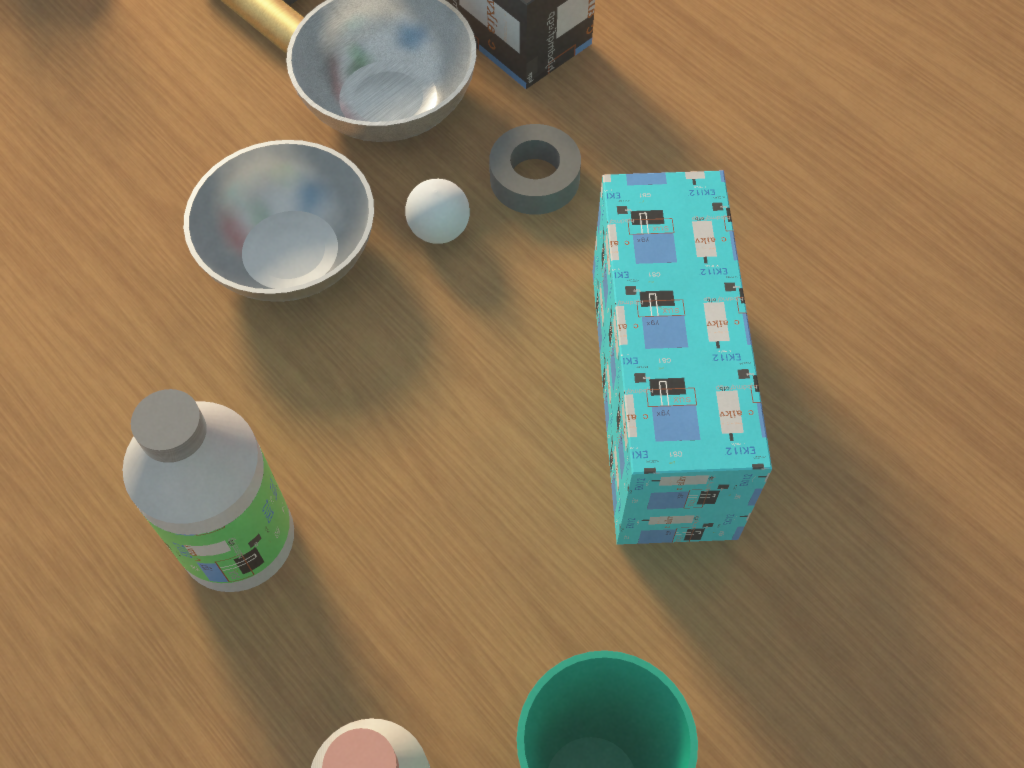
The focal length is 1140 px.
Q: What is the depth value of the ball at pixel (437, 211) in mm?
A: 688 millimetres
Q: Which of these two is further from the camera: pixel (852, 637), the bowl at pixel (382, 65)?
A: the bowl at pixel (382, 65)
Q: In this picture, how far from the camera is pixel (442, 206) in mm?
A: 688 millimetres
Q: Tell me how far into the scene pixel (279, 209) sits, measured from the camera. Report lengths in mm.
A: 726 millimetres
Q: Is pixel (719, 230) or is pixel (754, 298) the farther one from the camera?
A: pixel (754, 298)
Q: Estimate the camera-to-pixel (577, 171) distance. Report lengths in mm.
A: 723 millimetres
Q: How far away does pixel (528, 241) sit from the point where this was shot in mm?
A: 721 millimetres
